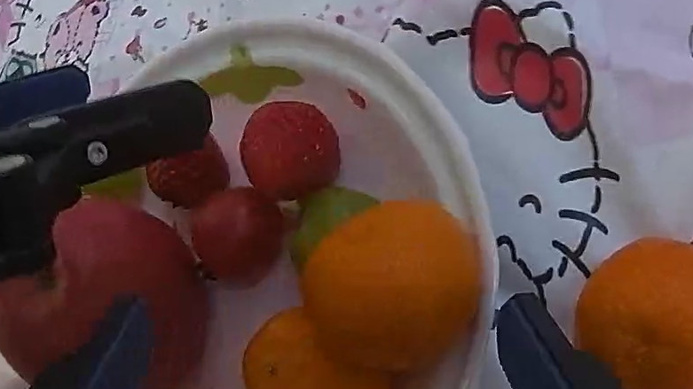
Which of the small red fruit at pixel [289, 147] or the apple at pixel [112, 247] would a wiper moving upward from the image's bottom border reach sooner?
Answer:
the apple
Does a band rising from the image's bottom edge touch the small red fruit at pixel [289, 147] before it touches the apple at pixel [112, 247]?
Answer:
no
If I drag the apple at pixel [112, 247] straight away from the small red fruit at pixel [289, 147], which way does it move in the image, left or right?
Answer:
left
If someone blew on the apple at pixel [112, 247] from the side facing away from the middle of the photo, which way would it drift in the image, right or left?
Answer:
right
